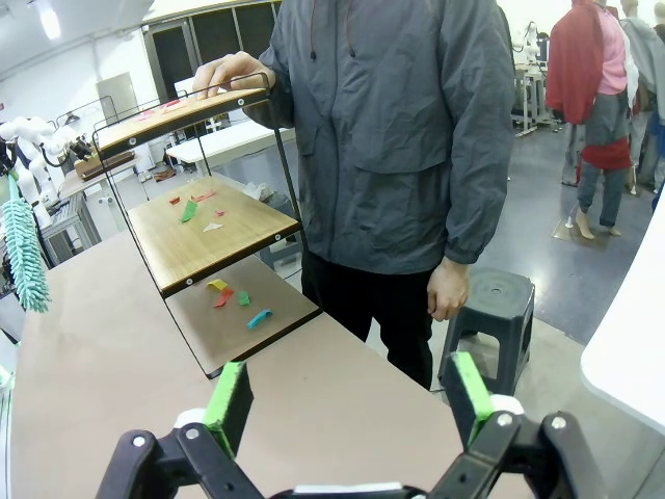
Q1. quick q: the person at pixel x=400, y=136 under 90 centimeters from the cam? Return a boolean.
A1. True

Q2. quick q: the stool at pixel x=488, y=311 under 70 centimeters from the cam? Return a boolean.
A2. False

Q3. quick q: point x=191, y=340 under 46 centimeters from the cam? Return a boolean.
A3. False

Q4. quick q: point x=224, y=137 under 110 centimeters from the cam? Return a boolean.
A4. False

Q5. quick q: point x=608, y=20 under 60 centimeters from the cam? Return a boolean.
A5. False

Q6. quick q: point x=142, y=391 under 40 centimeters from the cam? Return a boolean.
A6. False

